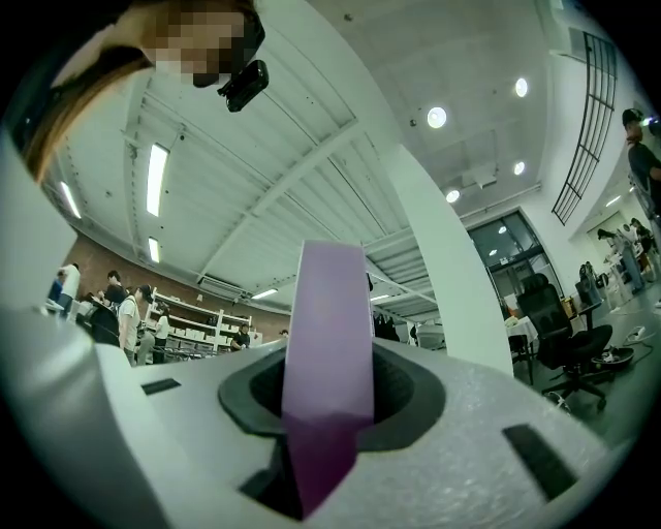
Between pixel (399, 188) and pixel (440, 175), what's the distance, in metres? 5.357 metres
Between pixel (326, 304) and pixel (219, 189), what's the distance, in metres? 2.456 metres
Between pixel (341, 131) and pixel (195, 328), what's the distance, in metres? 5.553 metres
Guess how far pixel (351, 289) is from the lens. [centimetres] 9.2 centimetres
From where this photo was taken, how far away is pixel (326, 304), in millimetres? 85 millimetres
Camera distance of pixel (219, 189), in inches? 68.4 inches
